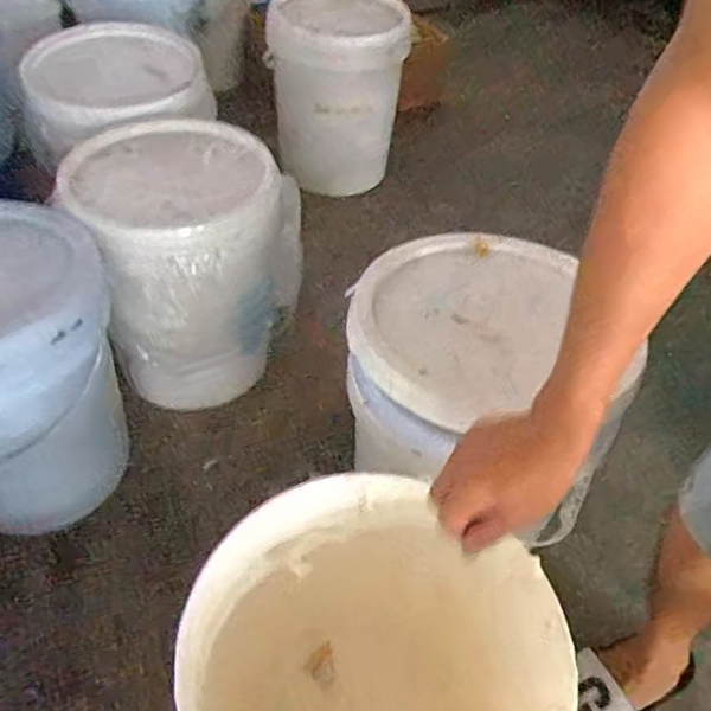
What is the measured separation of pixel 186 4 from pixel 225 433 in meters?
1.19

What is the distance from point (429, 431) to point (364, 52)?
0.93 meters

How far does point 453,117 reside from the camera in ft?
6.24

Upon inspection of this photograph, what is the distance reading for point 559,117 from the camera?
1.98 metres

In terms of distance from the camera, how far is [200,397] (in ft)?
3.59

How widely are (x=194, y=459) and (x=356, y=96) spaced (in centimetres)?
85.5

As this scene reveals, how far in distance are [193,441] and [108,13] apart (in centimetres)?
111.9

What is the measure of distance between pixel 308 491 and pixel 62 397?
34.9 centimetres

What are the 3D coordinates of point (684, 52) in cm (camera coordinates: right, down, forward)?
(18.0, -16.6, 36.4)

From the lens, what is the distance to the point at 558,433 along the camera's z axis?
1.577ft

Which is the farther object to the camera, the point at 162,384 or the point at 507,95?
the point at 507,95

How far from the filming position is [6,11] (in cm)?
138.1

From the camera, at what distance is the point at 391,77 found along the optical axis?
139.1cm

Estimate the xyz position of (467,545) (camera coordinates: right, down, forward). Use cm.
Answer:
(8.8, 14.9, 52.1)

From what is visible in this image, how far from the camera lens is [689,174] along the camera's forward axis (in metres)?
0.40

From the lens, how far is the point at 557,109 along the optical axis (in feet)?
6.65

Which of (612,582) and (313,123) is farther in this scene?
(313,123)

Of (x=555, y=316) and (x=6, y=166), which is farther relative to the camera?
(x=6, y=166)

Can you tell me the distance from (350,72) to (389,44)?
0.10 m

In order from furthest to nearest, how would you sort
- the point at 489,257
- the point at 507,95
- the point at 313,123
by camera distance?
the point at 507,95
the point at 313,123
the point at 489,257

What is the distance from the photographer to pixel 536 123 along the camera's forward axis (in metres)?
2.00

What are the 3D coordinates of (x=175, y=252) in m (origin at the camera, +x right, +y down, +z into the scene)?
(-0.236, -0.135, 0.873)

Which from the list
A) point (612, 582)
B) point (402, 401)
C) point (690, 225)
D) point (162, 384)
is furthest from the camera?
point (162, 384)
